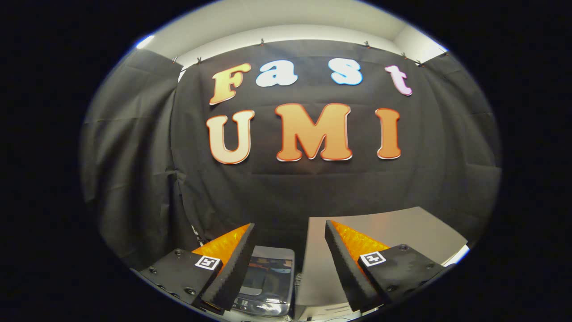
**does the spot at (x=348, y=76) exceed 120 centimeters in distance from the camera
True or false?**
False

